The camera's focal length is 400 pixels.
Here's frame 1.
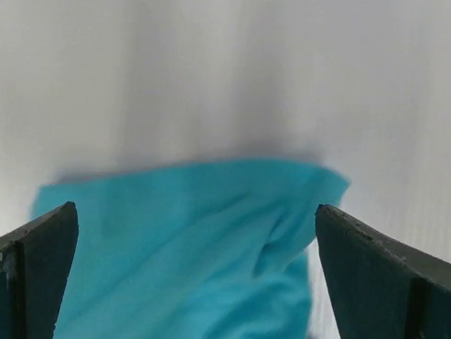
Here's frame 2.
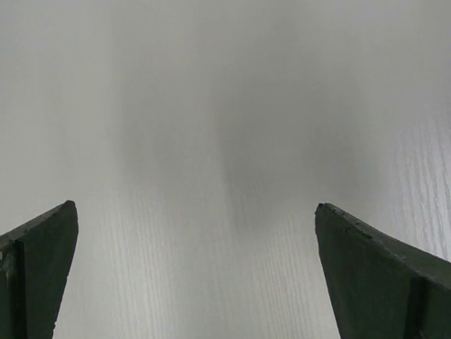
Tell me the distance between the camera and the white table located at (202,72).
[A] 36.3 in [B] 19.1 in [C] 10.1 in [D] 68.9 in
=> C
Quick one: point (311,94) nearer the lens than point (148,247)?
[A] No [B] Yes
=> B
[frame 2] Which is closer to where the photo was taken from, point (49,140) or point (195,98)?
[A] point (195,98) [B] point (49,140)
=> A
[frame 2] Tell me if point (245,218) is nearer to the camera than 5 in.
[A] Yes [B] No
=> B
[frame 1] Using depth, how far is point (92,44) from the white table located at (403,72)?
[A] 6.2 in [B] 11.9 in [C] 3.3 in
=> A
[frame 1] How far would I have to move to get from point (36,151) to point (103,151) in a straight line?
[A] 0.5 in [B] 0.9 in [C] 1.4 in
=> C
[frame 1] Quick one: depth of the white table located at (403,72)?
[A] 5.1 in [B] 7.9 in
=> B
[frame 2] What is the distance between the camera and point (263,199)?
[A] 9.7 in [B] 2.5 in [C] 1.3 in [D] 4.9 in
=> A
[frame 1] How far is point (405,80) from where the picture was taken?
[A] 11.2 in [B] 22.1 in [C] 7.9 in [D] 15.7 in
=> C
